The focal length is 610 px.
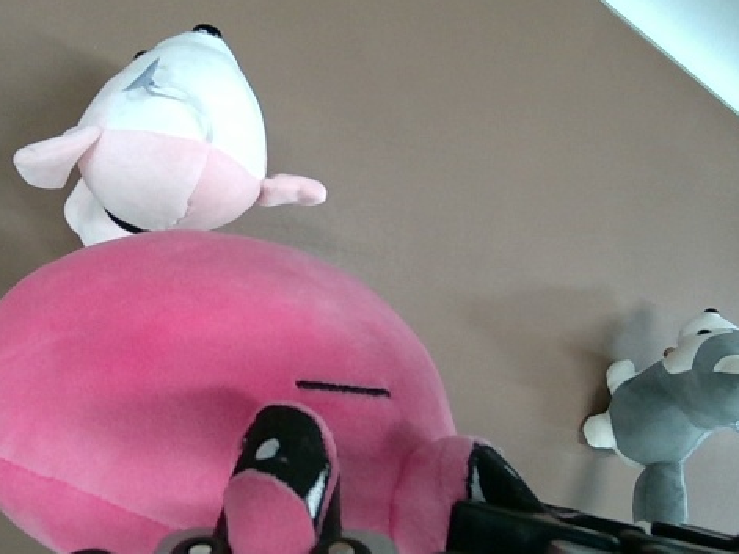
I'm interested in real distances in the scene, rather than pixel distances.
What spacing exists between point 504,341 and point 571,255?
4.93 inches

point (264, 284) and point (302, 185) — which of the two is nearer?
point (264, 284)

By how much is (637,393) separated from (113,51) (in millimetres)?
608

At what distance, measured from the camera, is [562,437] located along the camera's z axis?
2.271ft

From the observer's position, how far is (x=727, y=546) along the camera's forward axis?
0.17 meters

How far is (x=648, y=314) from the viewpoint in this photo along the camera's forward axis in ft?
2.45

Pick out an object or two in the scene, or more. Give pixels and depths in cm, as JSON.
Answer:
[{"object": "grey-and-white husky plush", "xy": [702, 396], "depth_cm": 61.4}]

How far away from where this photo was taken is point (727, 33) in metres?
0.71

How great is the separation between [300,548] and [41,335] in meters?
0.11

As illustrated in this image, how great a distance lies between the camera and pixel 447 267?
58.8 cm

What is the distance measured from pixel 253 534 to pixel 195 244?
11.3cm

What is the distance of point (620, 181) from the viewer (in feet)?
2.29

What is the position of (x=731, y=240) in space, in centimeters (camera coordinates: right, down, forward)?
(46.5, -4.6, 81.8)

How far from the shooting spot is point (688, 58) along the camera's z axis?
728 mm

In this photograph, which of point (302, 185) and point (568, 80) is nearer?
point (302, 185)

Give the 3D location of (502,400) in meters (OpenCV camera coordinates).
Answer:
(0.138, 0.129, 0.640)

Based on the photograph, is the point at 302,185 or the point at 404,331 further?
the point at 302,185

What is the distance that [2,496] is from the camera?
6.58 inches
